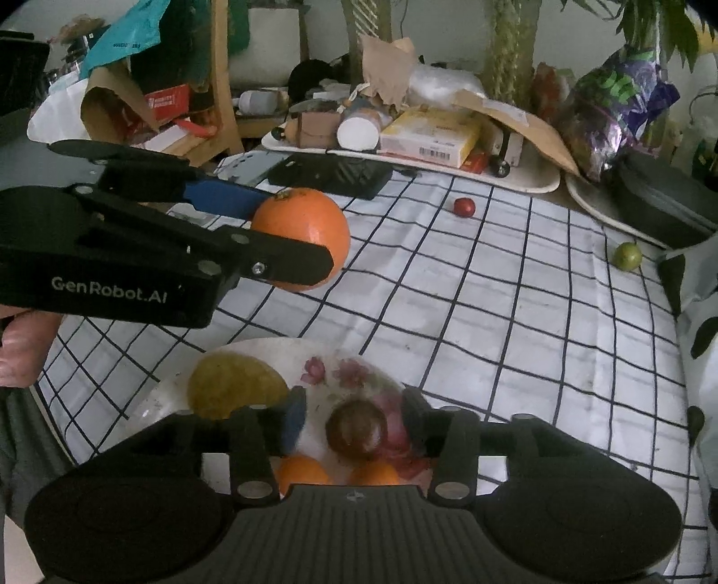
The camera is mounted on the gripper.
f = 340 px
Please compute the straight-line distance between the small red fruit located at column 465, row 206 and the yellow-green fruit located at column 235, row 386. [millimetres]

264

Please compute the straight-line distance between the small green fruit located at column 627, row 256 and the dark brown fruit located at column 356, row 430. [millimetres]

292

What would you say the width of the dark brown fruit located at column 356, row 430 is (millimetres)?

30

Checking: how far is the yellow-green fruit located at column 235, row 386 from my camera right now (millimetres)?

155

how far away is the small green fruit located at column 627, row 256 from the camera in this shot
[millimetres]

239

